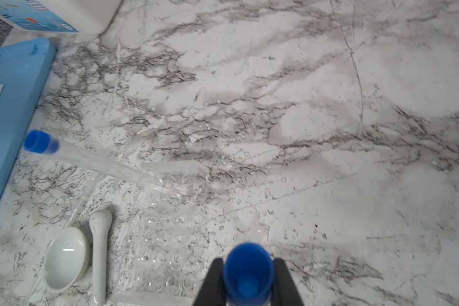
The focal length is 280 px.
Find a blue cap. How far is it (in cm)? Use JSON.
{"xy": [248, 271], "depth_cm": 8.4}
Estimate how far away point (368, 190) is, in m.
0.27
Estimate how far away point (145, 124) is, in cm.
39.5
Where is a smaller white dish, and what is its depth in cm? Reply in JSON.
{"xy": [65, 264], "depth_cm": 32.9}
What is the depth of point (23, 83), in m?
0.53
